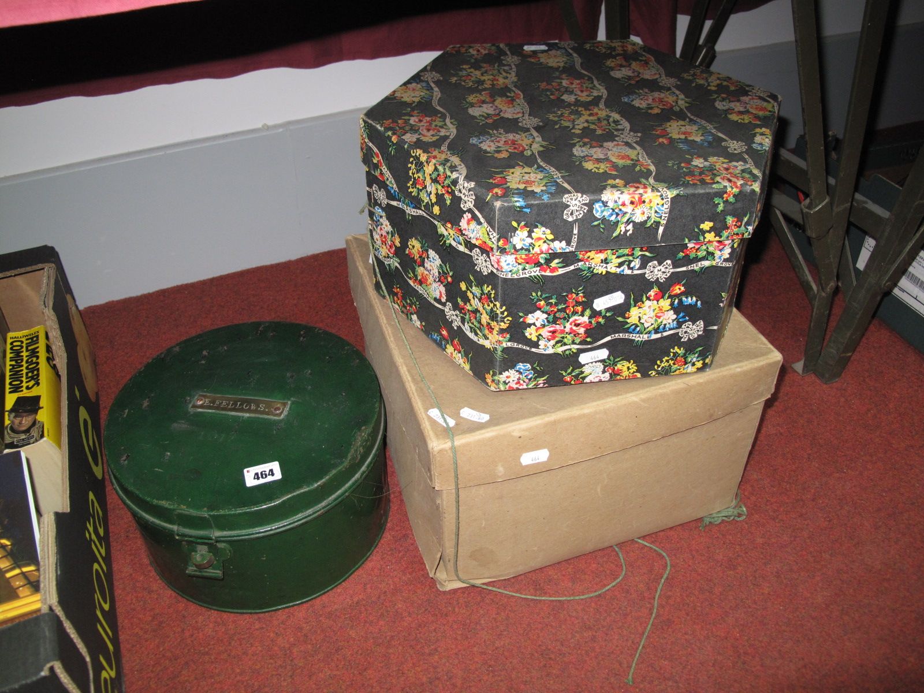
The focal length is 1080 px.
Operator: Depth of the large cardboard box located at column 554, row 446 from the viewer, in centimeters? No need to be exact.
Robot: 118
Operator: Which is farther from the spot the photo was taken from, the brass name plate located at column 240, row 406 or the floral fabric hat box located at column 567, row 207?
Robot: brass name plate
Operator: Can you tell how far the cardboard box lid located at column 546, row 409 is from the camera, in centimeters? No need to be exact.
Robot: 117
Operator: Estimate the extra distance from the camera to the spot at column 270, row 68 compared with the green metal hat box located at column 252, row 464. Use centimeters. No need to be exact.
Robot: 43
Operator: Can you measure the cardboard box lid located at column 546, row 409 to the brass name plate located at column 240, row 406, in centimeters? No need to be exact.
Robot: 35
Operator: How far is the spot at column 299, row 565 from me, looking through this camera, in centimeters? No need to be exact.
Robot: 124
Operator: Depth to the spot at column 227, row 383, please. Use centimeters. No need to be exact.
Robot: 126
